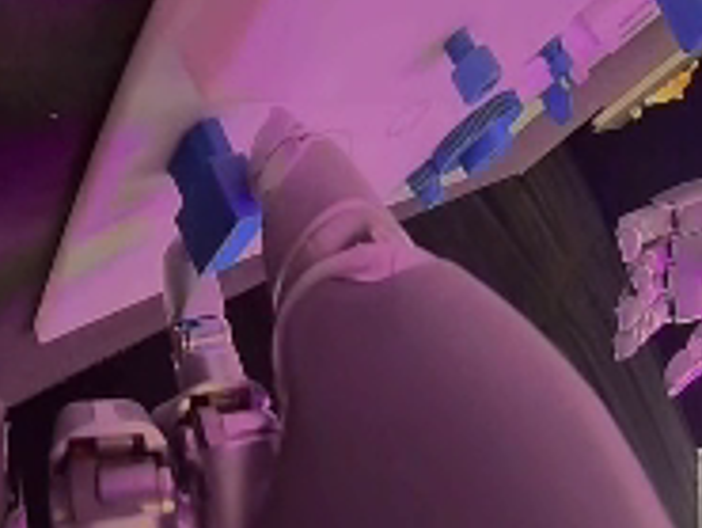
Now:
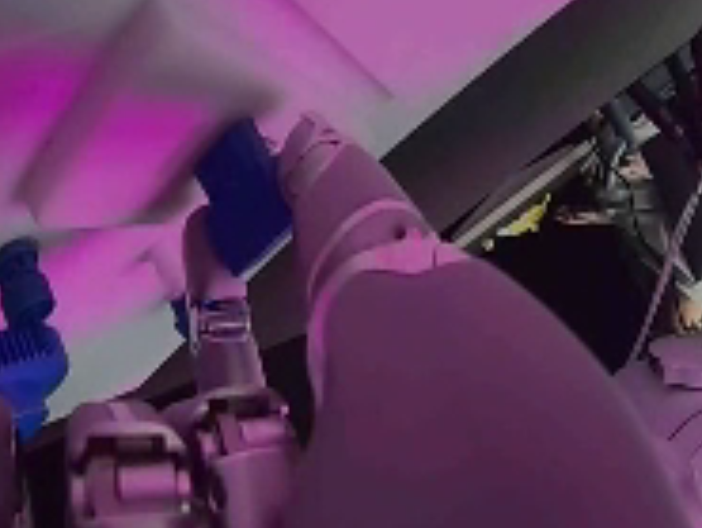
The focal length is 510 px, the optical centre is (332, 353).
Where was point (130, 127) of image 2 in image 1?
out of view
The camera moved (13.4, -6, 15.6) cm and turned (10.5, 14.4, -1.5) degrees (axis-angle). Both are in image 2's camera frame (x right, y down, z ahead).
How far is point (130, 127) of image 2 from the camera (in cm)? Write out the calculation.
Match in image 1: out of view, so can't triangulate
Depth by eye ≈ 9.8 cm
